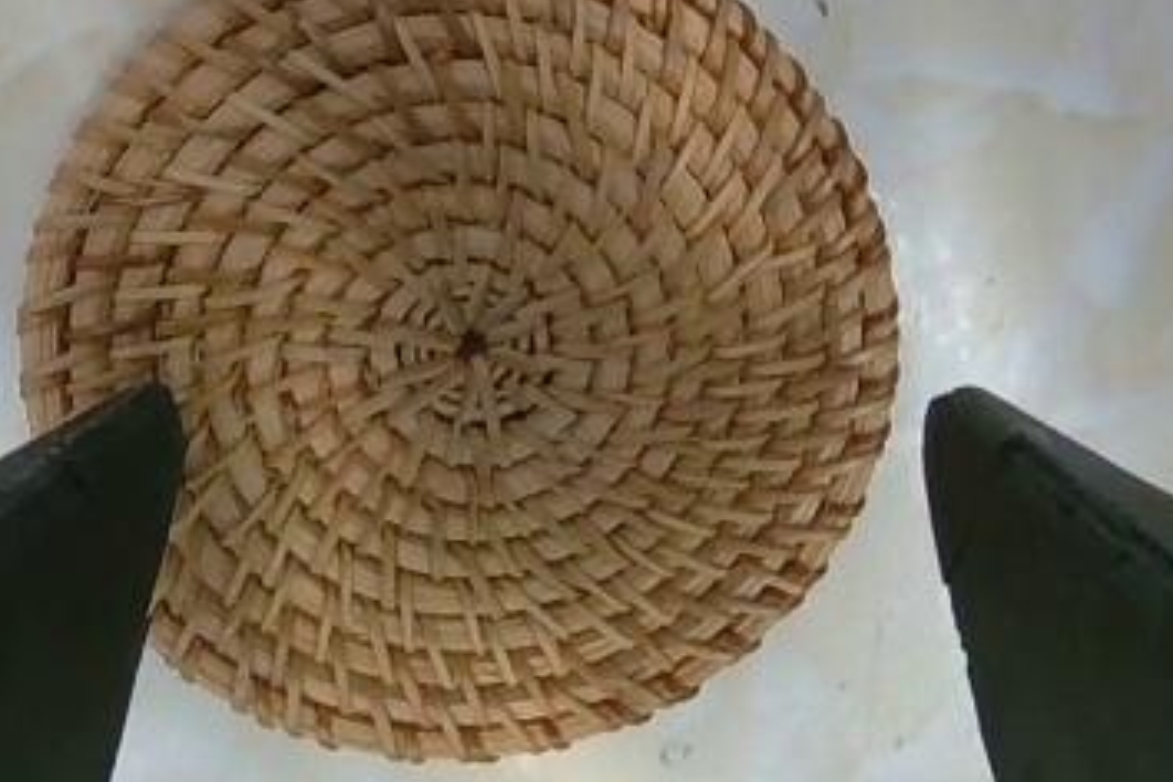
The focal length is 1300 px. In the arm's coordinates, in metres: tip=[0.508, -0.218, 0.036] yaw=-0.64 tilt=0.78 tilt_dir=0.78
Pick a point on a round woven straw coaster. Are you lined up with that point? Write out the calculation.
Round woven straw coaster: at (485, 240)
Going straight down, the gripper lands at: (541, 404)
Error right in the picture ≈ -0.006 m
Error up in the picture ≈ 0.020 m
Picture right, in the arm's axes = (cos(yaw), sin(yaw)) = (cos(-0.64), sin(-0.64)) = (0.802, -0.597)
Picture up, in the arm's axes = (-sin(yaw), cos(yaw)) = (0.597, 0.802)
Move = error right * picture right + error up * picture up = -0.006 * (0.802, -0.597) + 0.020 * (0.597, 0.802) = (0.007, 0.020) m
Goal = tip + move = (0.508, -0.218) + (0.007, 0.020) = (0.515, -0.198) m
Length of the move = sqrt(0.007^2 + 0.020^2) = 0.021 m
Lined up (within 0.02 m)? 0.021 >= 0.02, so no
